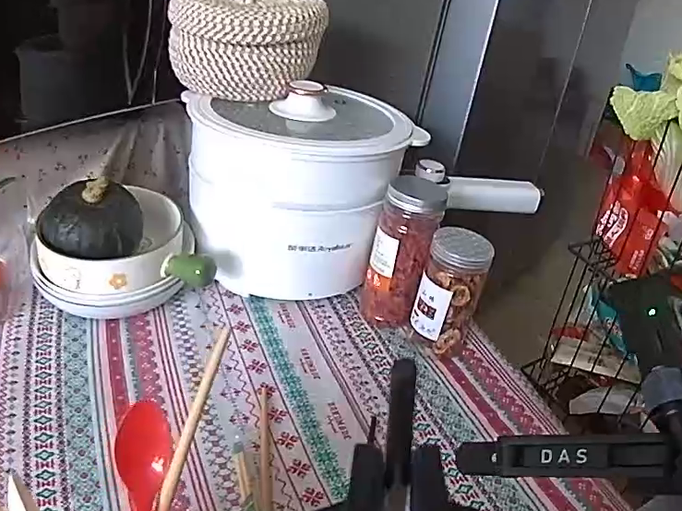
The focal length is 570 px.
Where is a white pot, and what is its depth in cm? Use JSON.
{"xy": [289, 182], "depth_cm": 47.9}
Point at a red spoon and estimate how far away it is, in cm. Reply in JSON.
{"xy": [145, 440], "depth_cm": 22.4}
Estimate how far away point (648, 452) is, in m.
0.217
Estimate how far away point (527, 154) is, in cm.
97.9
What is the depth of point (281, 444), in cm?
43.1
